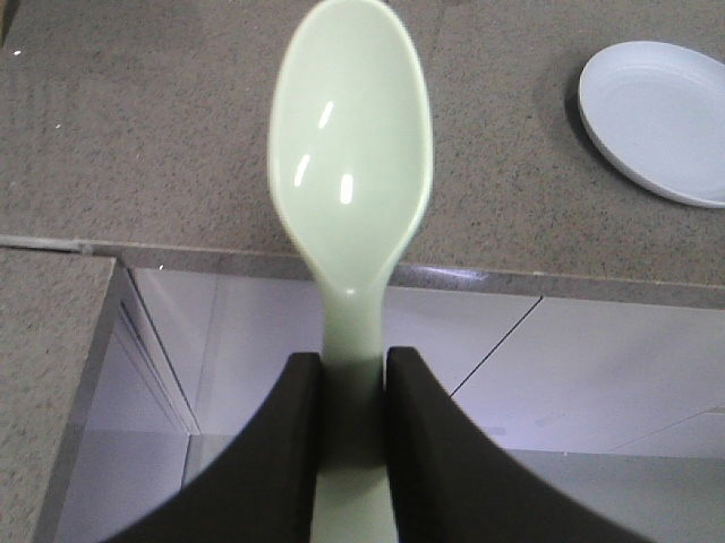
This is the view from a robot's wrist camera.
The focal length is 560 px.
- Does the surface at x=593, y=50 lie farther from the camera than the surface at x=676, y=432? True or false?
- False
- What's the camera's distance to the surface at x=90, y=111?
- 0.523 m
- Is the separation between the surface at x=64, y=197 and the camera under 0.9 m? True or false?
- True
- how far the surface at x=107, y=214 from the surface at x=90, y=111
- 0.119 m
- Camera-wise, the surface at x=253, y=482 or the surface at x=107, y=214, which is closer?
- The surface at x=253, y=482
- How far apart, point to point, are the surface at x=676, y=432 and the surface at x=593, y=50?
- 0.703 m
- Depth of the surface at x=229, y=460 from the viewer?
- 0.077 m
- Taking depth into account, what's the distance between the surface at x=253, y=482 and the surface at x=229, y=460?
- 0.007 m
